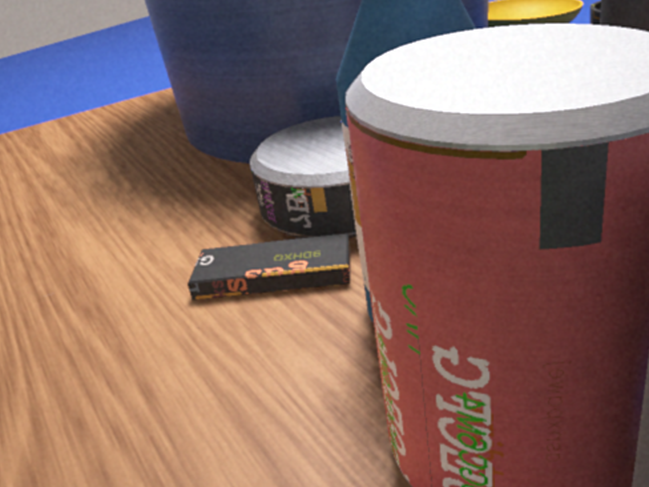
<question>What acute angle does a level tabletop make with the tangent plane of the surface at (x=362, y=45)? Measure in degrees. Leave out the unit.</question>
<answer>64</answer>
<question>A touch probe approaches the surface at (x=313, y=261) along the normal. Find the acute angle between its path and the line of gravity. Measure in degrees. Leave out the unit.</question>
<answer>1</answer>
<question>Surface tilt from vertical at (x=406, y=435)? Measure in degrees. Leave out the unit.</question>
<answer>0</answer>
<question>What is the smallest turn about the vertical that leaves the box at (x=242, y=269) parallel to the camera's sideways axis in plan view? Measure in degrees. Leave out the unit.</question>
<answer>2</answer>
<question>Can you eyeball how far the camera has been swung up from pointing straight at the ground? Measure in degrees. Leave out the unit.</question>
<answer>60</answer>
